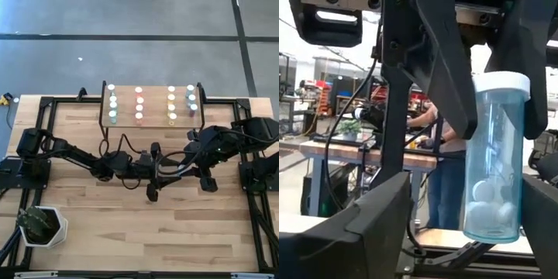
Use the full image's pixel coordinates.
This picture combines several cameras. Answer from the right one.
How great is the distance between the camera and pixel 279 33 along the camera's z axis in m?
4.89

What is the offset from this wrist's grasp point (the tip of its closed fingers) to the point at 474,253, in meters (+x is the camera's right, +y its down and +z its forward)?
(0.079, 0.183, 0.330)

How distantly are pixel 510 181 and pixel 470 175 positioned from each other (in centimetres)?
1.7

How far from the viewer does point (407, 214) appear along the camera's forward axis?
10.0 cm

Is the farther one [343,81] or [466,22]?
[343,81]

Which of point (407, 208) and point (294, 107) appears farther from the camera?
point (294, 107)

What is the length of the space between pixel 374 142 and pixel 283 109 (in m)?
4.56

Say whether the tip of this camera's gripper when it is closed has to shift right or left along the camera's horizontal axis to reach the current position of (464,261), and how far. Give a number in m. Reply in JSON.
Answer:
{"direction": "right", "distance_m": 0.061}

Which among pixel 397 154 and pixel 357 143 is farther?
pixel 357 143

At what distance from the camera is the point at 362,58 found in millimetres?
4806

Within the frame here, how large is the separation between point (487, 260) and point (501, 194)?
45.5 cm

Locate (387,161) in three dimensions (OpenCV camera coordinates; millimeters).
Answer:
(-53, 39, 455)

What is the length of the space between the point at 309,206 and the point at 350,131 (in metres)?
0.53

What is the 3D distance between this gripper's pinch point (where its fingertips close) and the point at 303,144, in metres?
1.50

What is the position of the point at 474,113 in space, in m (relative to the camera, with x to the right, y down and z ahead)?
(0.023, -0.011, 0.102)

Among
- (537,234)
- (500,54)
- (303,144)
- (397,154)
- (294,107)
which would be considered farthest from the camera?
(294,107)

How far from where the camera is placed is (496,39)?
145 millimetres

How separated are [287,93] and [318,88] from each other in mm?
595

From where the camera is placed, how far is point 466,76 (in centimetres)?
10.6

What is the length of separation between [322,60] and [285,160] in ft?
7.00

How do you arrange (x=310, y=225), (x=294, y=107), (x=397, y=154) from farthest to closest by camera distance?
(x=294, y=107) → (x=310, y=225) → (x=397, y=154)

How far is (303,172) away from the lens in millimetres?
3394

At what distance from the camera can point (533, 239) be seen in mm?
86

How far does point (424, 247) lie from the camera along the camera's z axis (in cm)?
49.0

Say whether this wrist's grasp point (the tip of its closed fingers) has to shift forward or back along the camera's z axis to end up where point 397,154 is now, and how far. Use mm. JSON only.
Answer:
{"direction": "forward", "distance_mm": 344}

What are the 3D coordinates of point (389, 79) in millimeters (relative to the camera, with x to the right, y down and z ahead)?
(-46, -99, 421)

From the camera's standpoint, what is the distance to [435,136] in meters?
1.54
